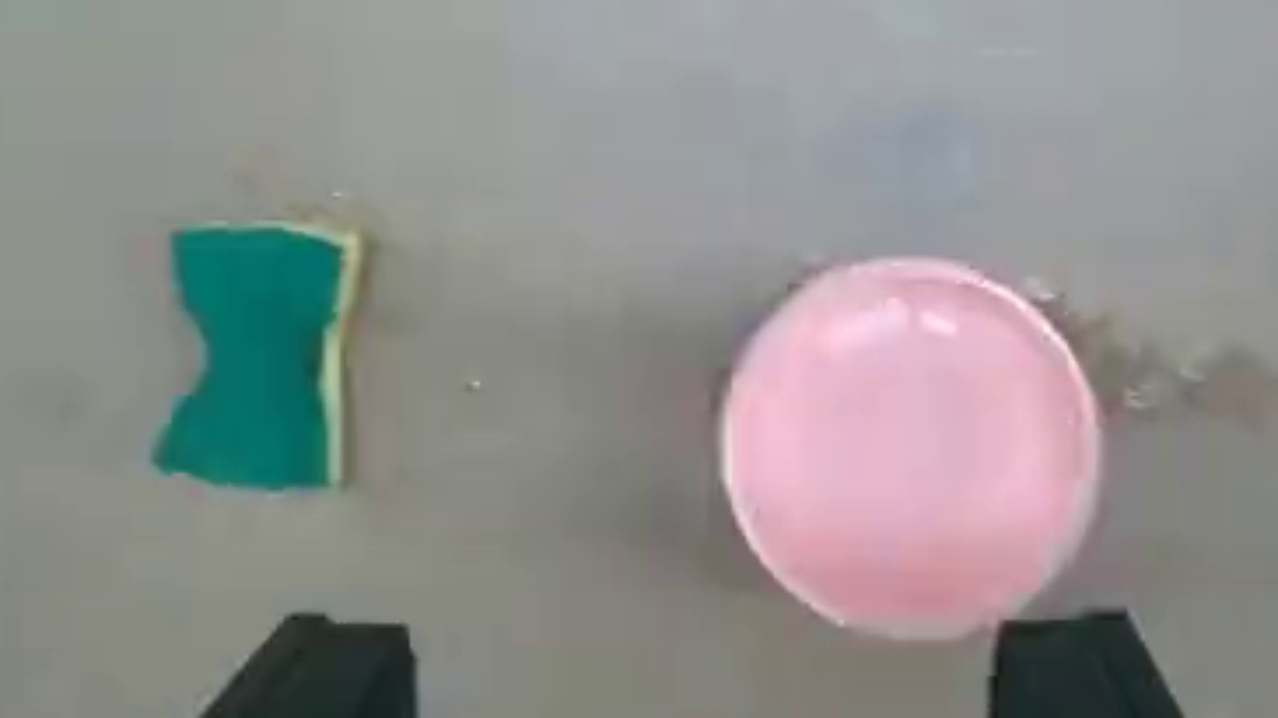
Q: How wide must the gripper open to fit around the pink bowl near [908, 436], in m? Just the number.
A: 0.142
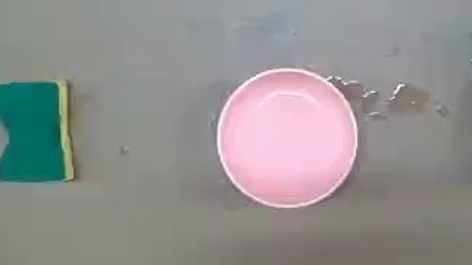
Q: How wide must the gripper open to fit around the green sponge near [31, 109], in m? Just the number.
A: 0.064
